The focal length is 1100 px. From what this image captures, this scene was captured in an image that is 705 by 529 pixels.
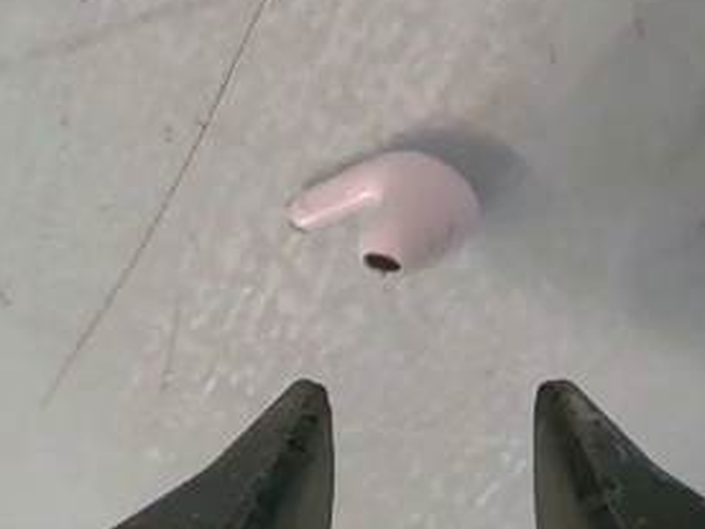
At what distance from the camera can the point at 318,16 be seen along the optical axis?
0.156 m

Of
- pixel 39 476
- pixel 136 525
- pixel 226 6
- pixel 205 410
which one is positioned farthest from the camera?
pixel 39 476

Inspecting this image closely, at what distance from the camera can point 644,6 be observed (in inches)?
5.31

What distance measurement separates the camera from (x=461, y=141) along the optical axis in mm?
156

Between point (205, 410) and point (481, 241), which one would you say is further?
point (205, 410)

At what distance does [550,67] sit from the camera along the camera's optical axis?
144mm

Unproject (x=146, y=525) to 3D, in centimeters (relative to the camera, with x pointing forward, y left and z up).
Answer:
(9.7, 1.8, -2.3)

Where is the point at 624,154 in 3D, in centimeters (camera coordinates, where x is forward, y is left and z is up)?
(14.6, -3.7, 1.5)

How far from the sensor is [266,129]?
0.557ft

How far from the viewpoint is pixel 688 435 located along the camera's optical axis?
164 mm

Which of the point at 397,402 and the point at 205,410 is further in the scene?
the point at 205,410

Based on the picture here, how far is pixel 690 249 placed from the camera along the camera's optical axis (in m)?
0.148

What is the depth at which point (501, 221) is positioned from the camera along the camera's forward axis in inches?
6.27

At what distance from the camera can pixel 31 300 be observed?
214mm

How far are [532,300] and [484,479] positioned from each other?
3.9 centimetres

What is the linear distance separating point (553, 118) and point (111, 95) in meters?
0.073

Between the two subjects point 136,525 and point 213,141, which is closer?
point 136,525

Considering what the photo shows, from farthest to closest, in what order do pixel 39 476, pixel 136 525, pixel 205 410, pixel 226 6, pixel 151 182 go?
pixel 39 476, pixel 205 410, pixel 151 182, pixel 226 6, pixel 136 525

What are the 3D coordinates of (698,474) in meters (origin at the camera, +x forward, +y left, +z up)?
(0.166, -0.053, -0.032)

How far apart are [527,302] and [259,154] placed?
47 millimetres

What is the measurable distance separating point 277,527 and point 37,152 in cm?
10.8

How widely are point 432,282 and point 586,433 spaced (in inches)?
2.28

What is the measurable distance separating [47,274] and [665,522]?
0.145 meters
